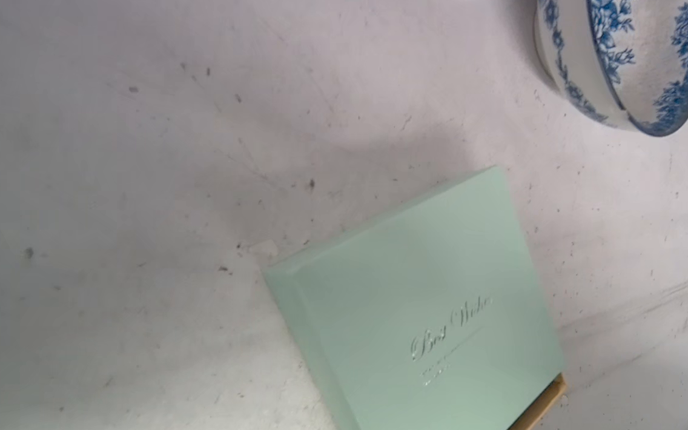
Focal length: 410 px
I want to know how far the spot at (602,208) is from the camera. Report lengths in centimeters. 24 cm
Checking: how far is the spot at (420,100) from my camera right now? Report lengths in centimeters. 18 cm
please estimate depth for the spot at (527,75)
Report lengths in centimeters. 20 cm
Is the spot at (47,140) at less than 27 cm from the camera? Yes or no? yes
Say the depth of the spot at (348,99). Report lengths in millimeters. 163 mm
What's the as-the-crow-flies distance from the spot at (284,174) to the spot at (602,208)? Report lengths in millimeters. 210 mm
